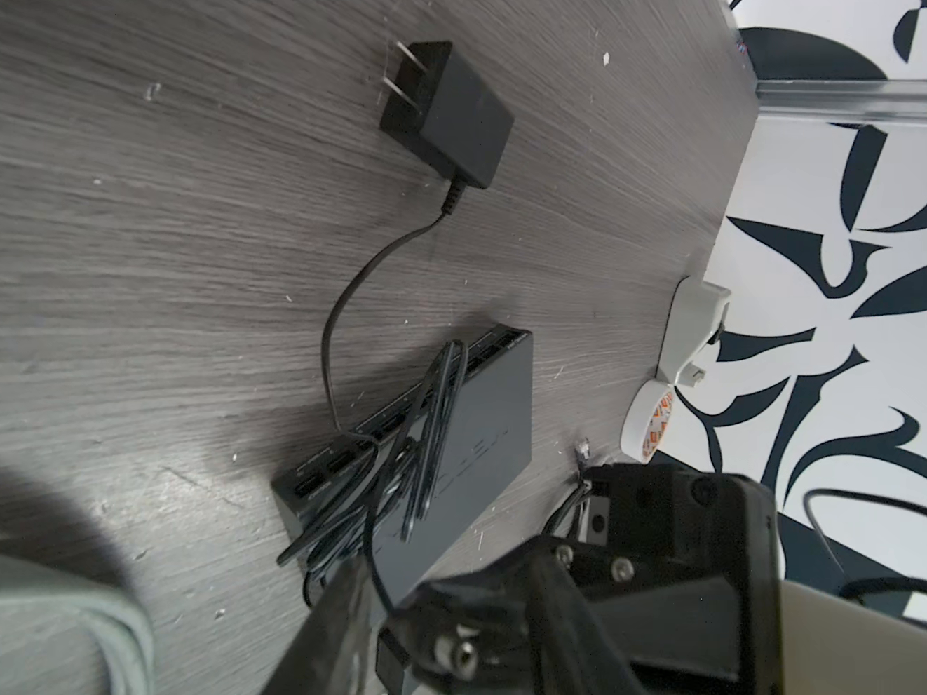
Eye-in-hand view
Suppose the lens is sharp at the distance of the small black plug at (388, 664). Is the black adapter at (447, 110) blurry from being in front of the focus or behind the focus?
Answer:
in front of the focus
Of the flat black switch at (475, 440) and the black adapter at (447, 110), is the flat black switch at (475, 440) the one that isn't nearer the camera?
Answer:
yes
